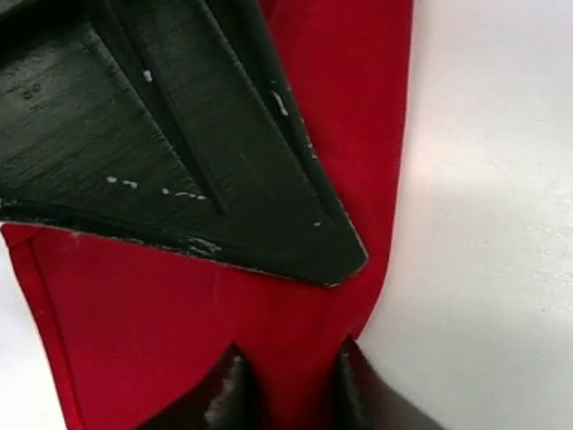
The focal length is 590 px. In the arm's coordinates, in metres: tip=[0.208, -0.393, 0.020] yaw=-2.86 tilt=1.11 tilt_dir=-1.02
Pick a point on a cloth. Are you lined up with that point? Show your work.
Cloth: pixel (133, 320)
Where the gripper would land, going straight down: (289, 350)
Gap right in the image: about -0.060 m
Gap up in the image: about 0.011 m
Image right, in the arm's axes = (cos(yaw), sin(yaw)) = (cos(-2.86), sin(-2.86)) = (-0.961, -0.278)
Image up, in the arm's axes = (-sin(yaw), cos(yaw)) = (0.278, -0.961)
Move = gap right * image right + gap up * image up = -0.060 * (-0.961, -0.278) + 0.011 * (0.278, -0.961) = (0.061, 0.006) m
New position = tip + move = (0.208, -0.393) + (0.061, 0.006) = (0.269, -0.387) m
Distance to move = sqrt(0.061^2 + 0.006^2) = 0.061 m
Lined up (within 0.02 m)? 0.061 >= 0.02, so no
